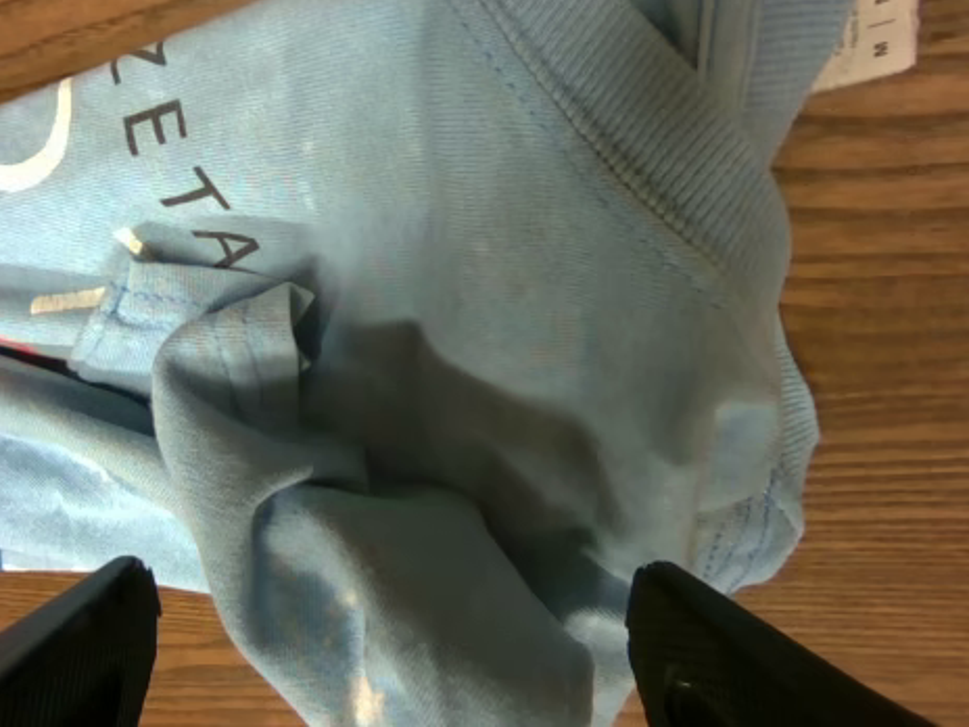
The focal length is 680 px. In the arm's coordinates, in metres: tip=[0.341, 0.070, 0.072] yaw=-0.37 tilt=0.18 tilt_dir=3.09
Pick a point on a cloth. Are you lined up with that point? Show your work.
Cloth: pixel (293, 318)
Going straight down, the gripper lands at: (438, 389)
Gap right in the picture ≈ -0.028 m
Gap up in the picture ≈ 0.018 m
Picture right, in the arm's axes = (cos(yaw), sin(yaw)) = (cos(-0.37), sin(-0.37)) = (0.932, -0.362)
Picture up, in the arm's axes = (-sin(yaw), cos(yaw)) = (0.362, 0.932)
Move = gap right · picture right + gap up · picture up = -0.028 · (0.932, -0.362) + 0.018 · (0.362, 0.932) = (-0.020, 0.027) m
New position = tip + move = (0.341, 0.070) + (-0.020, 0.027) = (0.321, 0.097) m
Length of the move = √((-0.020)² + 0.027²) = 0.034 m
Lined up (within 0.02 m)? 0.034 ≥ 0.02, so no
